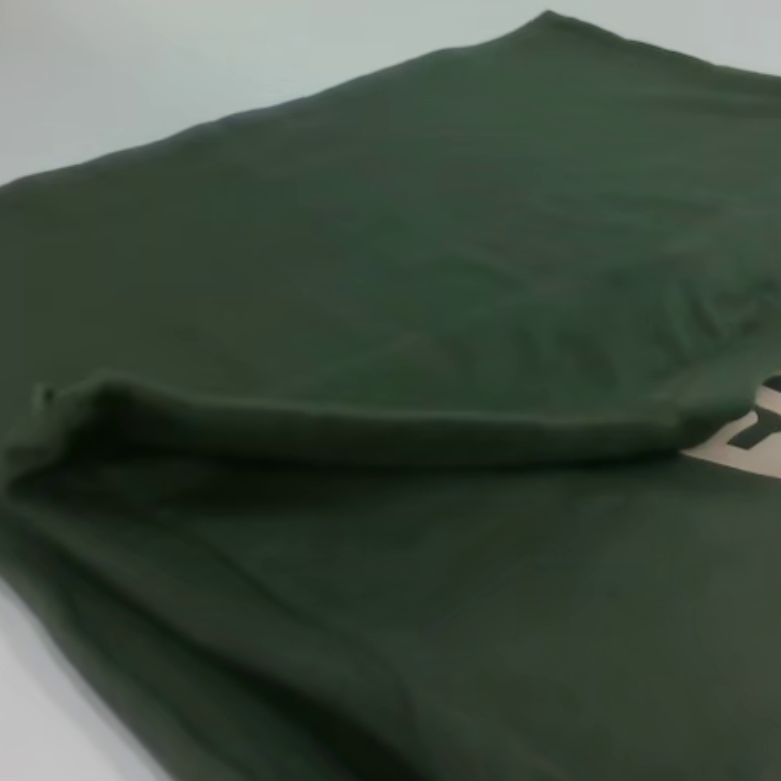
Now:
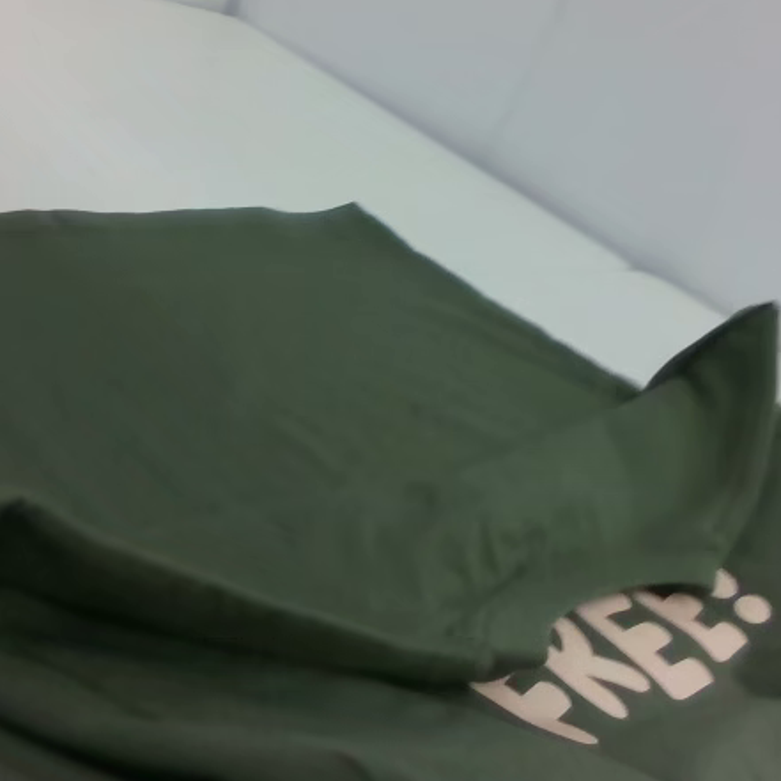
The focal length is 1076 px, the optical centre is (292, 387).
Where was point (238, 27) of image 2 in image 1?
out of view
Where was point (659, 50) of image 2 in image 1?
out of view
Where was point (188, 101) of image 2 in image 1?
[486, 3]
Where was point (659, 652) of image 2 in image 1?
out of view
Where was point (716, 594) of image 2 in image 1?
out of view
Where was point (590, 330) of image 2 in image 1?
out of view
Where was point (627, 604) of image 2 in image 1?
out of view
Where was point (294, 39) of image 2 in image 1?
out of view
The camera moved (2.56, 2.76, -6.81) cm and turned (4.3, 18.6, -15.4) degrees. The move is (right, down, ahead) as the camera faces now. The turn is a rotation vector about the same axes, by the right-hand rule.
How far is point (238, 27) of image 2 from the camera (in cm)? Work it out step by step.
In image 1: out of view, so can't triangulate
Depth ≈ 117.7 cm
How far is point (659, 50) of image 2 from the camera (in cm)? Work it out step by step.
In image 1: out of view, so can't triangulate
Depth ≈ 91.7 cm
